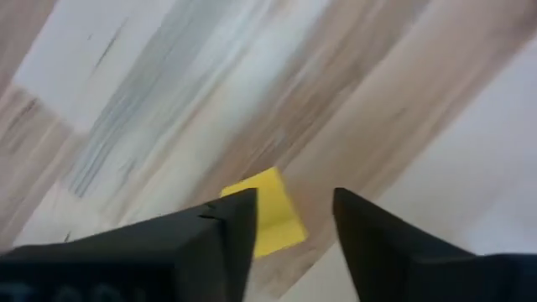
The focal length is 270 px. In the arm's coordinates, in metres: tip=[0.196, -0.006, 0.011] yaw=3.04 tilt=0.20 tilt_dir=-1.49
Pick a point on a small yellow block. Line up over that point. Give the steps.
Small yellow block: pixel (267, 213)
Where the gripper would land: (293, 179)
Error right in the image ≈ -0.012 m
Error up in the image ≈ -0.007 m
Image right, in the arm's axes = (cos(yaw), sin(yaw)) = (cos(3.04), sin(3.04)) = (-0.995, 0.101)
Image up, in the arm's axes = (-sin(yaw), cos(yaw)) = (-0.101, -0.995)
Move = error right × image right + error up × image up = -0.012 × (-0.995, 0.101) + (-0.007) × (-0.101, -0.995) = (0.013, 0.006) m
Goal = tip + move = (0.196, -0.006) + (0.013, 0.006) = (0.209, 0.000) m
Length of the move = √(0.013² + 0.006²) = 0.014 m
Lined up before the move (within 0.02 m)? 0.014 < 0.02, so yes
